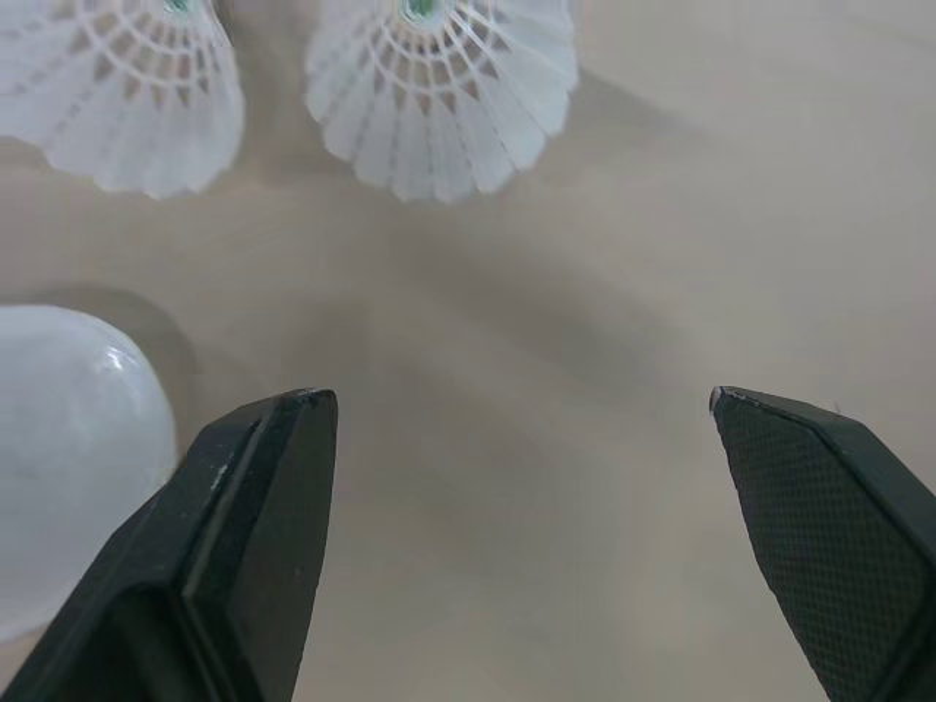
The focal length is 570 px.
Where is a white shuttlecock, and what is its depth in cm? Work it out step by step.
Position in the image: (440, 95)
Edge pixels: (306, 100), (568, 100)
Size in pixels = 568 - 306 = 262 px
Physical size: about 6.8 cm
Distance = focal length * physical size / size in pixels = 570 * 6.8 / 262 = 14.8 cm
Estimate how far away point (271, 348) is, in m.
0.119
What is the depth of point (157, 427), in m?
0.108
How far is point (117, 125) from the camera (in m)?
0.134
